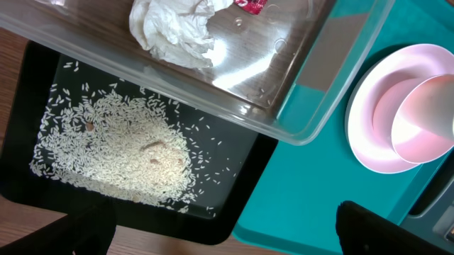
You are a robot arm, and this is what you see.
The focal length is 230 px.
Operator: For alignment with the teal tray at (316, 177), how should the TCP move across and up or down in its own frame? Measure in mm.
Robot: Right: 135 millimeters, down: 150 millimeters
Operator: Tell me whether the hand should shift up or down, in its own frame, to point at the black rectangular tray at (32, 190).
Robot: Down
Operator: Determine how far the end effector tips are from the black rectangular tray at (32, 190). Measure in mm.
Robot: 299 millimeters
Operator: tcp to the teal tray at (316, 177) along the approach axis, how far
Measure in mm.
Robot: 212 millimeters
